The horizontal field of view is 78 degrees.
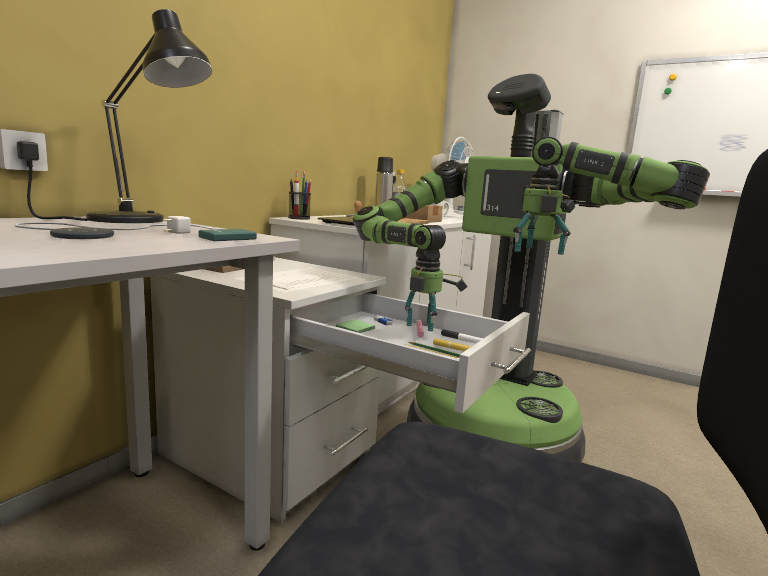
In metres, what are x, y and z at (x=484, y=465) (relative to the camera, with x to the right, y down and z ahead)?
(0.143, 0.252, 0.677)

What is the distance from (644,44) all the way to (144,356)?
2.50 metres

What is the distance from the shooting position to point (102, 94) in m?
1.21

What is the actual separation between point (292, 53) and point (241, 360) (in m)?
1.16

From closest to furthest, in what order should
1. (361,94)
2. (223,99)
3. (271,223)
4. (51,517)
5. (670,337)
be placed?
(51,517) → (223,99) → (271,223) → (361,94) → (670,337)

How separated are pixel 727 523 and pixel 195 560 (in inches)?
56.35

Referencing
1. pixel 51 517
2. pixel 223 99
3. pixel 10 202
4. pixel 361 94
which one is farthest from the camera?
pixel 361 94

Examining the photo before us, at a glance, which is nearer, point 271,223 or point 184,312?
point 184,312

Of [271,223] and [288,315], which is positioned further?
[271,223]

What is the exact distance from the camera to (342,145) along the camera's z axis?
206.1 cm

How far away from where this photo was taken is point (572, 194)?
1338mm

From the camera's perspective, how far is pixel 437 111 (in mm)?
2745

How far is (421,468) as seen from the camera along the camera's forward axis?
2.168 feet

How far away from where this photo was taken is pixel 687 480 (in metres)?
1.54

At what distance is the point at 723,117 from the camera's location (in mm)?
2125

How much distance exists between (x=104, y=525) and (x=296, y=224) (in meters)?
1.03

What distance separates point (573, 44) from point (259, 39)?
1647 millimetres

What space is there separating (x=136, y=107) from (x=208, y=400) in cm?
82.2

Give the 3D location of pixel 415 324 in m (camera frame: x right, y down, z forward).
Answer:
(0.090, 0.105, 1.364)

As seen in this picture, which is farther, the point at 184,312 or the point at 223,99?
the point at 223,99

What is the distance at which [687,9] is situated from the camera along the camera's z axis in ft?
7.04

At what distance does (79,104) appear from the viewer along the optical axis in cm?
116.8

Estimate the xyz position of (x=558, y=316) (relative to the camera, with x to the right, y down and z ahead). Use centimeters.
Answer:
(97.1, 15.9, 264.9)
